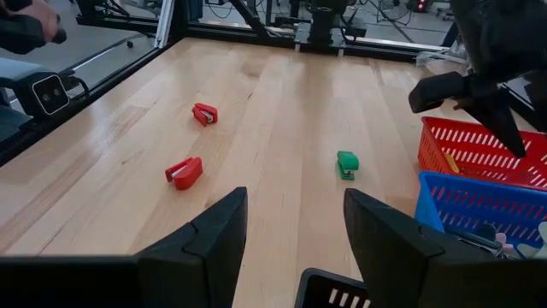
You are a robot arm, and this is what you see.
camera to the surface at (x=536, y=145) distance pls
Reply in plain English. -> I'd estimate 332 millimeters.
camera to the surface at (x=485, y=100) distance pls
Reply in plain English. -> I'd estimate 271 millimeters.
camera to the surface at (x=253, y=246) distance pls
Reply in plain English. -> I'd estimate 242 millimeters.
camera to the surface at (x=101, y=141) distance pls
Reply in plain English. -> I'd estimate 344 millimeters.
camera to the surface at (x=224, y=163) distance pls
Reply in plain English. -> I'd estimate 329 millimeters.
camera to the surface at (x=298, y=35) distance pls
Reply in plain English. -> I'd estimate 701 millimeters.
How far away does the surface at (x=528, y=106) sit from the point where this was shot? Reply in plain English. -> The depth is 482 millimeters.
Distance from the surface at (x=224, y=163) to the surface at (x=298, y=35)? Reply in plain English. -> Roughly 502 millimeters.
